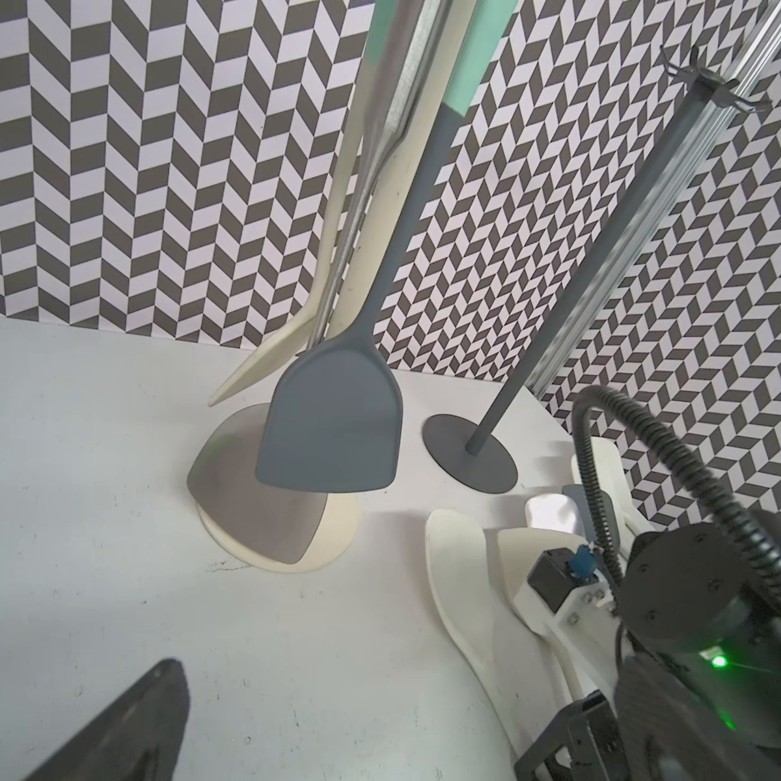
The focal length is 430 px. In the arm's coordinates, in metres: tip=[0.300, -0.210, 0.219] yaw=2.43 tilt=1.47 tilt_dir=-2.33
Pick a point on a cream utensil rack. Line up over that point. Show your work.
Cream utensil rack: at (343, 535)
Where the gripper would land: below the picture
Error right in the picture ≈ 0.053 m
Error up in the picture ≈ 0.220 m
Picture right, in the arm's axes = (cos(yaw), sin(yaw)) = (cos(2.43), sin(2.43)) = (-0.757, 0.653)
Picture up, in the arm's axes = (-sin(yaw), cos(yaw)) = (-0.653, -0.757)
Move = error right * picture right + error up * picture up = 0.053 * (-0.757, 0.653) + 0.220 * (-0.653, -0.757) = (-0.184, -0.132) m
Goal = tip + move = (0.300, -0.210) + (-0.184, -0.132) = (0.116, -0.342) m
Length of the move = sqrt((-0.184)^2 + (-0.132)^2) = 0.226 m
Already lined up (within 0.02 m)? 0.226 >= 0.02, so no
